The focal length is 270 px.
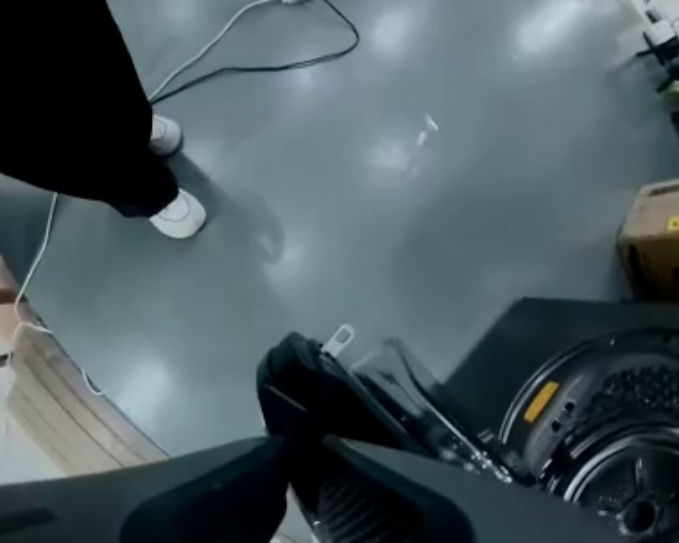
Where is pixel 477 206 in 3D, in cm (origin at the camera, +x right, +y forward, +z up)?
(41.8, 79.3, 20.1)

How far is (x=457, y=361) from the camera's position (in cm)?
75.0

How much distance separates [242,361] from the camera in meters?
0.634

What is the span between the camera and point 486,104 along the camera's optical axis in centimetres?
83.1

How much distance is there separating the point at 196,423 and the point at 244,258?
0.465 m

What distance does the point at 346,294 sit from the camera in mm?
698

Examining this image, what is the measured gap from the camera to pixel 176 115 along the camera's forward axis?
2.119ft

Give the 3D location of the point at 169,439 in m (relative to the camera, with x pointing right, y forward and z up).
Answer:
(-0.466, 0.574, -0.458)

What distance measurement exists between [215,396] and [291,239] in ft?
1.497

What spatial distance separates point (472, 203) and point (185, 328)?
88.1 centimetres

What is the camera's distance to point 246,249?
2.156ft

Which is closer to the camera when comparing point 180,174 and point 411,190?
point 180,174

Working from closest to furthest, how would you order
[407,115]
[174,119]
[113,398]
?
[113,398]
[174,119]
[407,115]

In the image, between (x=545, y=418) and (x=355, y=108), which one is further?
(x=355, y=108)

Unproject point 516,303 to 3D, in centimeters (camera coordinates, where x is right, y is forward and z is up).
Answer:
(56.5, 79.4, -8.9)

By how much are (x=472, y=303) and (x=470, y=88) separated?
0.720 metres

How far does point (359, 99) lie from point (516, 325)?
2.564 feet

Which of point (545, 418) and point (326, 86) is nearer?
point (545, 418)

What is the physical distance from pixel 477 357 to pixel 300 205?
642mm

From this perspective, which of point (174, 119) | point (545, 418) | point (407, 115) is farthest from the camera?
point (407, 115)

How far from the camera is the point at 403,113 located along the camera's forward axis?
2.511 ft

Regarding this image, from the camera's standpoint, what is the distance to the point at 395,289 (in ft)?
2.379

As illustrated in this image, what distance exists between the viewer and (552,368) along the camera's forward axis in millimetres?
509
